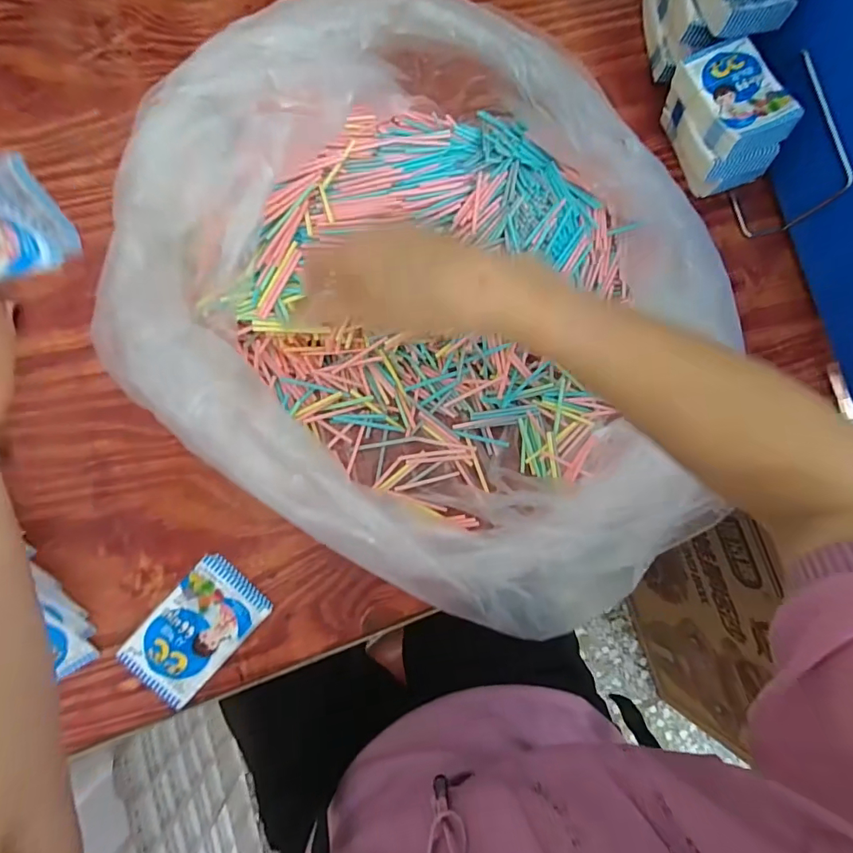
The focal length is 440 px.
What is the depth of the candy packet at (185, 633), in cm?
37.0
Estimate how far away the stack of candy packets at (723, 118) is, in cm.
44.9
